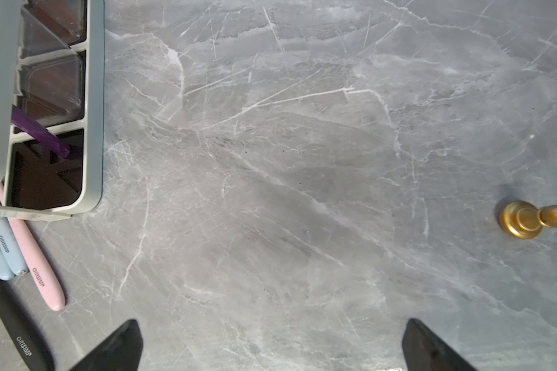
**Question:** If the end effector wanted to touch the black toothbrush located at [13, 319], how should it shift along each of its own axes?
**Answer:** Left 8.6 inches / down 4.2 inches / forward 3.4 inches

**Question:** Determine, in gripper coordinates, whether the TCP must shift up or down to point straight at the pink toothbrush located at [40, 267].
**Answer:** Down

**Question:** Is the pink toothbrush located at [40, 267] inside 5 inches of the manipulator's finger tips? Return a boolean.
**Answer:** False

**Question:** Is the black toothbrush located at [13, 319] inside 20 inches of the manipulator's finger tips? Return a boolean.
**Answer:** True

